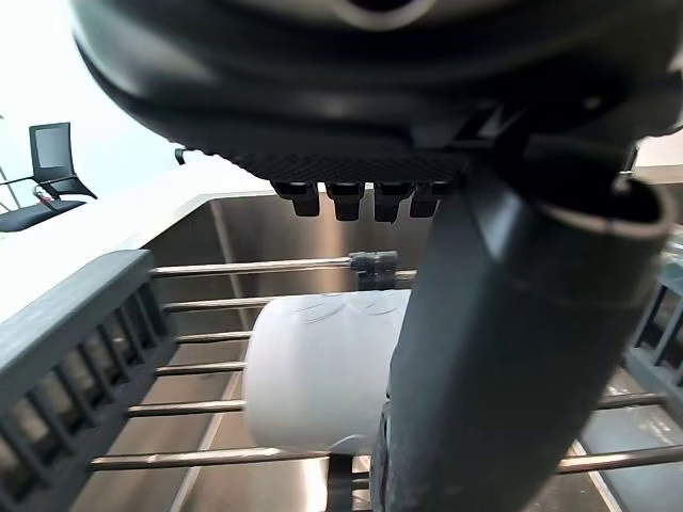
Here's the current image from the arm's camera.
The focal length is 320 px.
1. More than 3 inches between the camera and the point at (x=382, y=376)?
Yes.
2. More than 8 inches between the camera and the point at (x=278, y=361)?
No.
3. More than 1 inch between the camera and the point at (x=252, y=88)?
Yes.
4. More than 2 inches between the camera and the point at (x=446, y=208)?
Yes.
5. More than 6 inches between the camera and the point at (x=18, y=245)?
Yes.
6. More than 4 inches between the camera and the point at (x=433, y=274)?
No.
